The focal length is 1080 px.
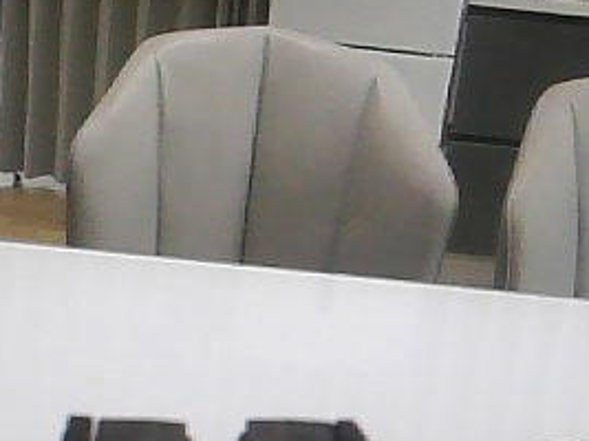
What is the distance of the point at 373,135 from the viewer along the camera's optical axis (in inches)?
53.40

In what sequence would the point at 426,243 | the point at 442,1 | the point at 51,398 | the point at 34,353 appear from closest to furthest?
the point at 51,398, the point at 34,353, the point at 426,243, the point at 442,1

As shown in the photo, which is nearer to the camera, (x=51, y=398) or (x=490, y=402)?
(x=51, y=398)

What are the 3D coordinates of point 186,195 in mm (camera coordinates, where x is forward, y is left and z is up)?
(1358, 136, 32)

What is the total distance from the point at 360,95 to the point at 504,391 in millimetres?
694

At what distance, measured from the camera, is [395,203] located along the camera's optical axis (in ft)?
4.355

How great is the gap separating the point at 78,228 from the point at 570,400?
697 millimetres

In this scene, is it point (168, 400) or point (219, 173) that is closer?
point (168, 400)

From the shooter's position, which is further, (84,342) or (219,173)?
(219,173)

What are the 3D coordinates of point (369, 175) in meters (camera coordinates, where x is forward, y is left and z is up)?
(1.349, -0.092, 0.056)

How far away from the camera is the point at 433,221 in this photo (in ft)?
4.282

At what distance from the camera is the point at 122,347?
727 mm

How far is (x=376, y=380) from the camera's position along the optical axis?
0.732 meters

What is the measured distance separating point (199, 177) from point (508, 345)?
24.41 inches

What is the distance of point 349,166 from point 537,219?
23.4 centimetres

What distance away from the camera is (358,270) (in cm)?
135.6

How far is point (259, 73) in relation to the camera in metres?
1.408

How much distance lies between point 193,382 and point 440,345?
214 millimetres

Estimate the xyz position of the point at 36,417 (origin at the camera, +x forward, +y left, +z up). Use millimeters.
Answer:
(608, 148, -113)

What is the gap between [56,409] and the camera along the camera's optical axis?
625 mm

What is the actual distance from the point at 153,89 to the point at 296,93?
7.46 inches

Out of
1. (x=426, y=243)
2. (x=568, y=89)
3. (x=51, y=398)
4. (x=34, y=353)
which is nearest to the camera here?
(x=51, y=398)

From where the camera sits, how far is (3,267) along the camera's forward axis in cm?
85.1
